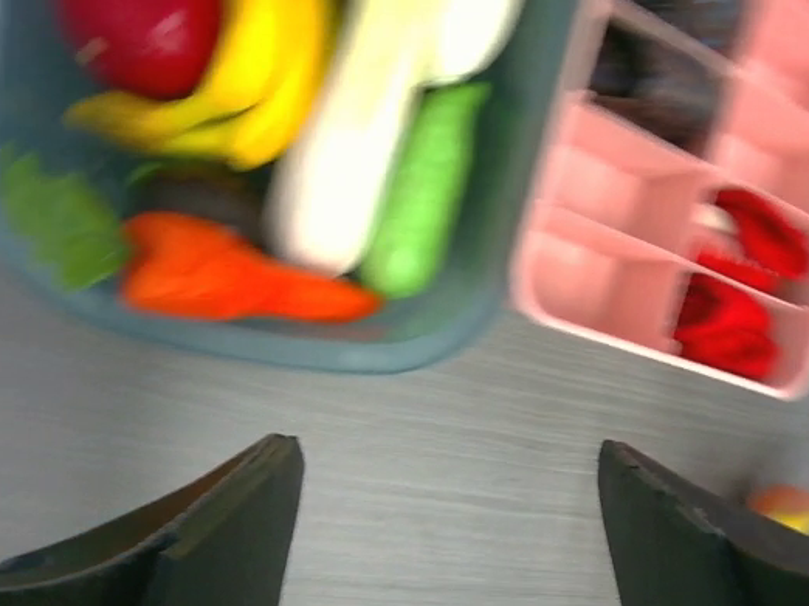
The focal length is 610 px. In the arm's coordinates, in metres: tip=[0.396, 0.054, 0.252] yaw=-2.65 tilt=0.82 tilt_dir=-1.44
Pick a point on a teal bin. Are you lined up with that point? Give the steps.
Teal bin: at (24, 78)
Going straight down, the gripper lands at: (334, 375)
Offset right in the picture ≈ -0.125 m
Offset up in the picture ≈ 0.129 m
Picture right, in the arm's axes = (cos(yaw), sin(yaw)) = (cos(-2.65), sin(-2.65)) = (-0.882, -0.472)
Picture up, in the arm's axes = (-sin(yaw), cos(yaw)) = (0.472, -0.882)
Move = offset right × picture right + offset up × picture up = -0.125 × (-0.882, -0.472) + 0.129 × (0.472, -0.882) = (0.171, -0.055) m
Goal = tip + move = (0.396, 0.054) + (0.171, -0.055) = (0.567, -0.001) m
Length of the move = √(0.171² + (-0.055)²) = 0.180 m
Lined up (within 0.02 m)? 0.180 ≥ 0.02, so no
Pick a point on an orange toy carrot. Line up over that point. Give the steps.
Orange toy carrot: at (192, 270)
Going straight down, the gripper lands at: (334, 375)
Offset right in the picture ≈ -0.061 m
Offset up in the picture ≈ 0.047 m
Picture right, in the arm's axes = (cos(yaw), sin(yaw)) = (cos(-2.65), sin(-2.65)) = (-0.882, -0.472)
Picture up, in the arm's axes = (-sin(yaw), cos(yaw)) = (0.472, -0.882)
Move = offset right × picture right + offset up × picture up = -0.061 × (-0.882, -0.472) + 0.047 × (0.472, -0.882) = (0.076, -0.013) m
Goal = tip + move = (0.396, 0.054) + (0.076, -0.013) = (0.472, 0.041) m
Length of the move = √(0.076² + (-0.013)²) = 0.077 m
Lined up to begin with (within 0.02 m)? 0.077 ≥ 0.02, so no
